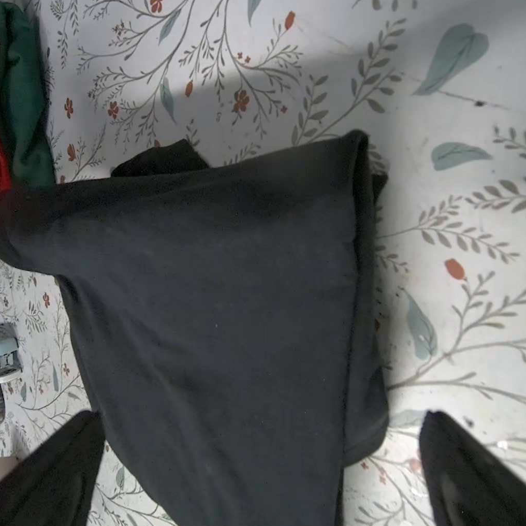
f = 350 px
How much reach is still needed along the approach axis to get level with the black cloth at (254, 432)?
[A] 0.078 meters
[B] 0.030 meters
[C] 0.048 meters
A
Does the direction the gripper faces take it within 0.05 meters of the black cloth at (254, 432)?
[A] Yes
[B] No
B
